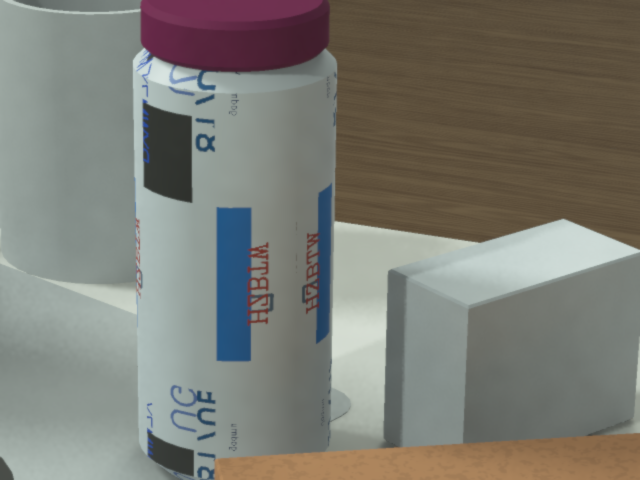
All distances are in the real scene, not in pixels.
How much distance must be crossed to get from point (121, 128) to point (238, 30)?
0.649 ft

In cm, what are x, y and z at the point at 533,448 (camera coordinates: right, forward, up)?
(6.2, 66.2, -6.1)

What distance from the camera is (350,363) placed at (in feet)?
2.602

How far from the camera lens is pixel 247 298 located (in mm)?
674

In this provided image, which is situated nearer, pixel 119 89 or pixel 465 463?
pixel 465 463

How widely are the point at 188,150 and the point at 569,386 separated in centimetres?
15.5

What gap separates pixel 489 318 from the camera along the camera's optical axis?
0.695 meters

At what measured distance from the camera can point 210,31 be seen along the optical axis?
647 mm

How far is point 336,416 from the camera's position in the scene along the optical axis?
75.2cm

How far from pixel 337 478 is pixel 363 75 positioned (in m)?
3.153

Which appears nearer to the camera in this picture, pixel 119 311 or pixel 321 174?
pixel 321 174

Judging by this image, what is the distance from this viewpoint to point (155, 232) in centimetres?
67.7

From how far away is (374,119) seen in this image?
11.676ft

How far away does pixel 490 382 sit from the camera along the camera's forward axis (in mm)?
704

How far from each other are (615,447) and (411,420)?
8.3cm

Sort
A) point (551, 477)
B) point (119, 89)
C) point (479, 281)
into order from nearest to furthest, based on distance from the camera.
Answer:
point (551, 477) < point (479, 281) < point (119, 89)

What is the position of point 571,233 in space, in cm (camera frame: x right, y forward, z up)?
(8.3, 74.6, 0.2)
